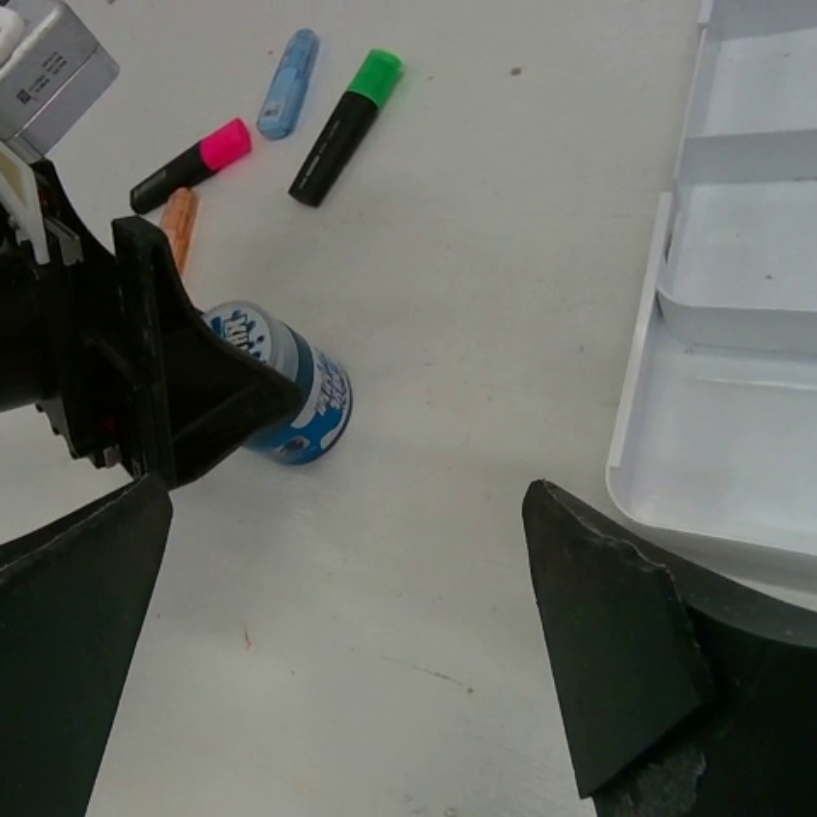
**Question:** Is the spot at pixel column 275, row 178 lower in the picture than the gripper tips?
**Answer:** No.

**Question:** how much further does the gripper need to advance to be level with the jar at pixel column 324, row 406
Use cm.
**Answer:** Looks like 14cm.

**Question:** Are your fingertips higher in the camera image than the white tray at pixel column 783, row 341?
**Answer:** No.

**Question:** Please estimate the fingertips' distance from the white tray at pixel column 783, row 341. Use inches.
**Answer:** 8in from the fingertips.

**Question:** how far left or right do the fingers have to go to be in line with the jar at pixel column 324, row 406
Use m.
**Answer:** Probably 0.02m left.

